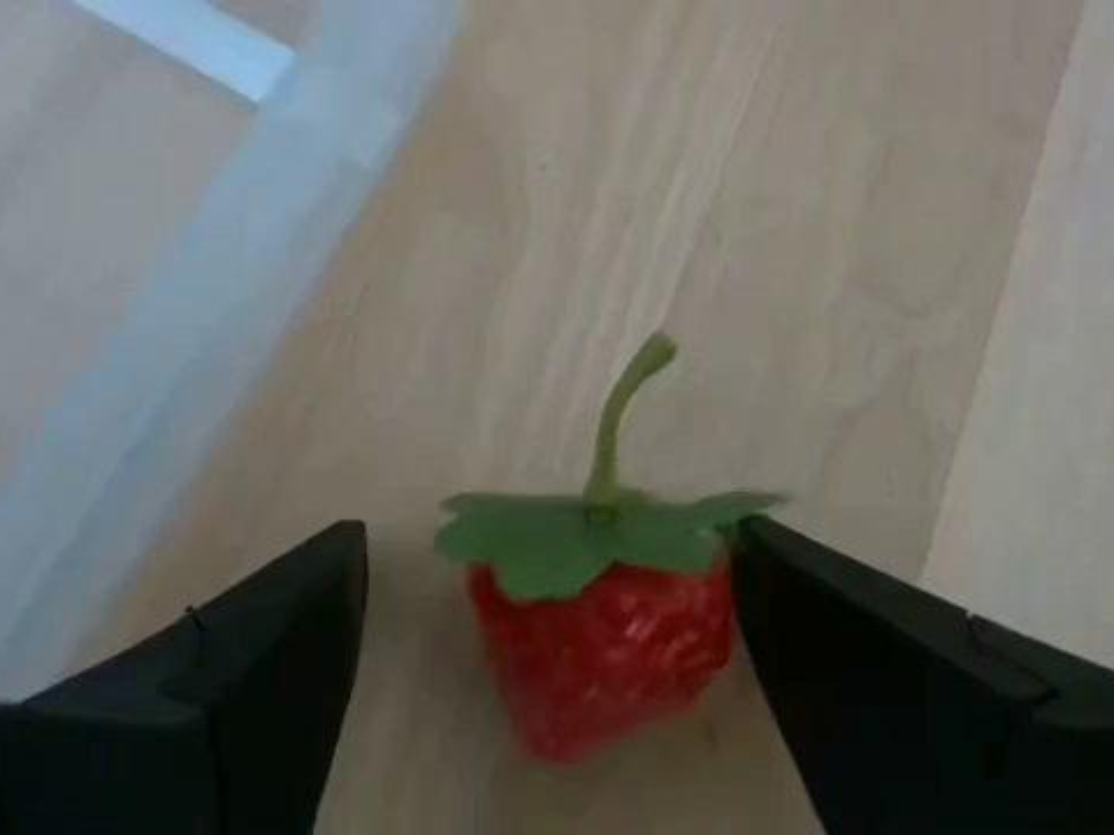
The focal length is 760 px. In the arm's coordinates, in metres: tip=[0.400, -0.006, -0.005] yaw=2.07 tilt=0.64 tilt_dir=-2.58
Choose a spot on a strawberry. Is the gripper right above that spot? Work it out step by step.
Strawberry: at (606, 627)
Where the gripper would land: (550, 547)
Error right in the picture ≈ 0.005 m
Error up in the picture ≈ -0.012 m
Picture right, in the arm's axes = (cos(yaw), sin(yaw)) = (cos(2.07), sin(2.07)) = (-0.479, 0.878)
Picture up, in the arm's axes = (-sin(yaw), cos(yaw)) = (-0.878, -0.479)
Move = error right × picture right + error up × picture up = 0.005 × (-0.479, 0.878) + (-0.012) × (-0.878, -0.479) = (0.008, 0.010) m
Goal = tip + move = (0.400, -0.006) + (0.008, 0.010) = (0.408, 0.004) m
Length of the move = √(0.008² + 0.010²) = 0.013 m
Lined up (within 0.02 m)? 0.013 < 0.02, so yes
